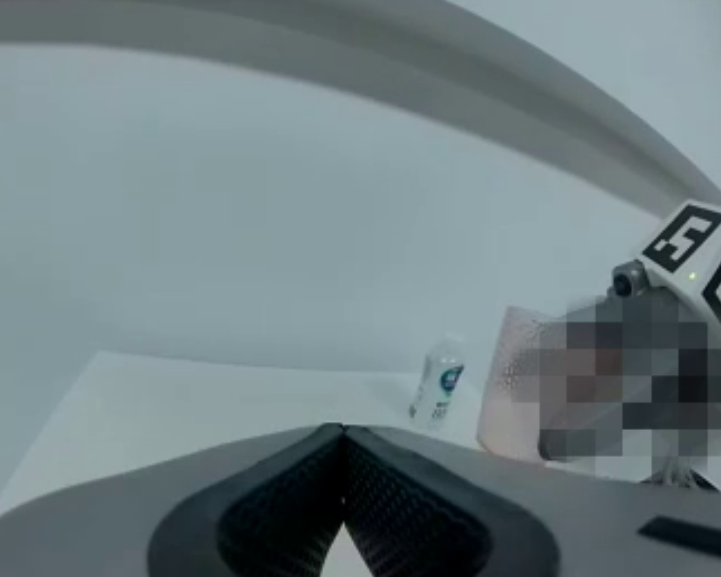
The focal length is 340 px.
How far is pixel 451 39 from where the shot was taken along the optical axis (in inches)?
22.16

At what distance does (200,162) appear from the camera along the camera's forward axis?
1.821 feet

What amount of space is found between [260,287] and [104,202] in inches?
13.69

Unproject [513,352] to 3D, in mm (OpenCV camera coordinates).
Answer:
(100, 42, 211)

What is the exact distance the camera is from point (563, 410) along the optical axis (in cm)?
17.9

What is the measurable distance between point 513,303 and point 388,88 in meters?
0.606

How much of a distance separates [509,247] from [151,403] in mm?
819

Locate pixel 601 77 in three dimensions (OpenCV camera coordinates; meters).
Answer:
(0.518, -0.439, 0.559)

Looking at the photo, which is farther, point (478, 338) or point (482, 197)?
point (478, 338)

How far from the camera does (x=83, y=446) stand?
1.159 ft

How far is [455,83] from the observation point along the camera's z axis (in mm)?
639

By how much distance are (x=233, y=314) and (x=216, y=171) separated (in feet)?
0.934

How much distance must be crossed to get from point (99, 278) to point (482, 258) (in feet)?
2.733

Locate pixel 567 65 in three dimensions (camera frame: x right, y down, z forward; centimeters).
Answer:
(41.3, -42.9, 53.0)

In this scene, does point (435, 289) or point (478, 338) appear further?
point (478, 338)

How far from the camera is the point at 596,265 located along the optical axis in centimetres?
90.7

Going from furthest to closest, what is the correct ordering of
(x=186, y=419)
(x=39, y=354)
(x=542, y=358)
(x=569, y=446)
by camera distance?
(x=39, y=354) > (x=186, y=419) > (x=542, y=358) > (x=569, y=446)

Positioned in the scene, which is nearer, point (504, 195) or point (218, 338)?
point (218, 338)

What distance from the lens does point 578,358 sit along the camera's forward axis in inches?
7.28

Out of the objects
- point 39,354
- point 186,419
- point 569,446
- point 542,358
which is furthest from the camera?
point 39,354

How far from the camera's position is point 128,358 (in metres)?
0.567

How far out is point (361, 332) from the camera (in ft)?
2.458

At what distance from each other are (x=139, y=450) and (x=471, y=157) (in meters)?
0.808
